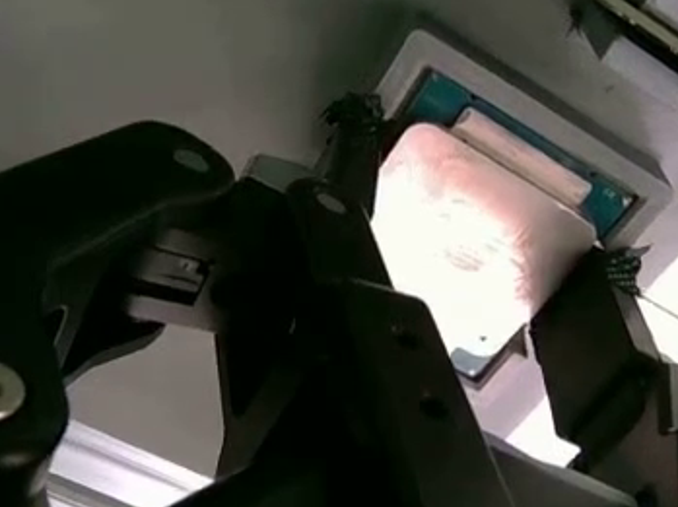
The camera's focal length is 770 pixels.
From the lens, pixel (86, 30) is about 15.0cm away.
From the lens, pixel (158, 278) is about 10.4cm away.
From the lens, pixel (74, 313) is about 9.2cm away.
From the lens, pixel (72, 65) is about 15.4cm away.
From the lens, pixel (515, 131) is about 13.8cm away.
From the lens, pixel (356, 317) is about 8.6cm away.
